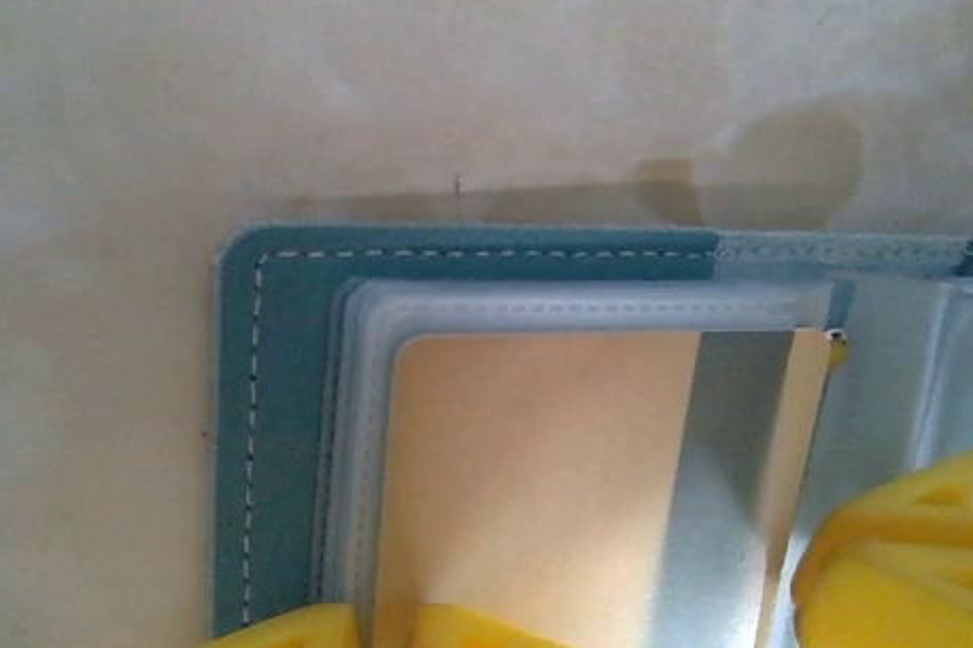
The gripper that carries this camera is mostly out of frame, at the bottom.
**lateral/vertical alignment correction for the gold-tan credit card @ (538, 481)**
About 1.7 cm to the right and 1.7 cm up.

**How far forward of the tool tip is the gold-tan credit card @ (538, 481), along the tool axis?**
About 0.8 cm.

